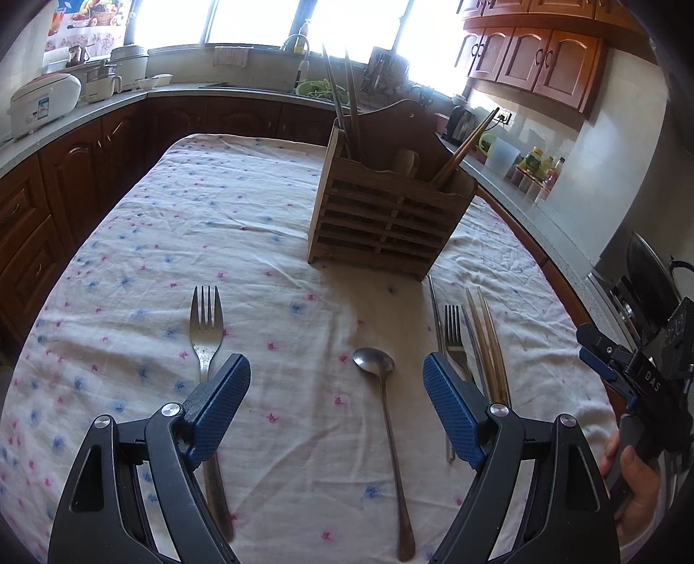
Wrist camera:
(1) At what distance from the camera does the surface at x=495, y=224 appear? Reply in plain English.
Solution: 0.552 meters or so.
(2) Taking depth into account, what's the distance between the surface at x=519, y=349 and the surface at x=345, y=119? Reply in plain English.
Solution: About 0.334 meters, straight-line.
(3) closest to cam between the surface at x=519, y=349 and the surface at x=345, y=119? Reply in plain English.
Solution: Going with the surface at x=345, y=119.
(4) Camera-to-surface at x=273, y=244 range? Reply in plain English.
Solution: 0.285 meters from the camera.
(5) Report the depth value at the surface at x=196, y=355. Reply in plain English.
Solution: Around 0.175 meters.
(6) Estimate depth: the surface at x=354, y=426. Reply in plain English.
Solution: Somewhere near 0.170 meters.
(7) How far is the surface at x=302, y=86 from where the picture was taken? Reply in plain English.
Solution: The surface at x=302, y=86 sits about 1.149 meters away.
